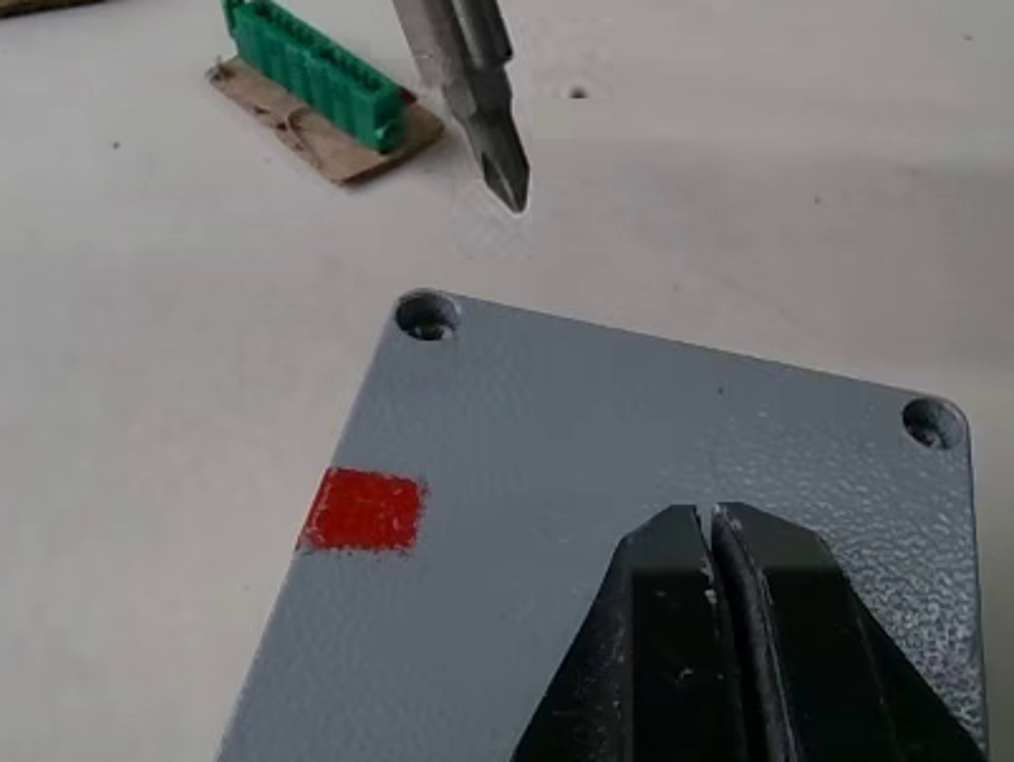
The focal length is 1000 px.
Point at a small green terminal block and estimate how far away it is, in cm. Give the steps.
Position in the image: (356, 97)
Endpoints: (293, 93), (329, 41)
Size in the image = √((329 − 293)² + (93 − 41)²) = 63 px
Real size ≈ 1.4 cm
Depth = focal length × real size / size in the image = 1000 × 1.4 / 63 = 22.2 cm
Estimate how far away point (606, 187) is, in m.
0.219
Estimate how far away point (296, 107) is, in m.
0.216
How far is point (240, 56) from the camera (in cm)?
22.3
